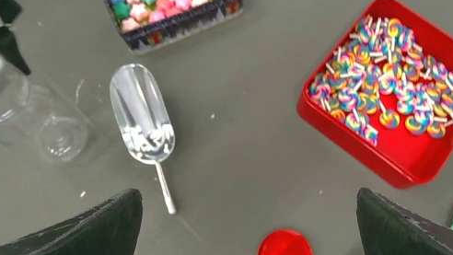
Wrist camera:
How far apart are the jaw tips and the shiny metal scoop?
30.8 cm.
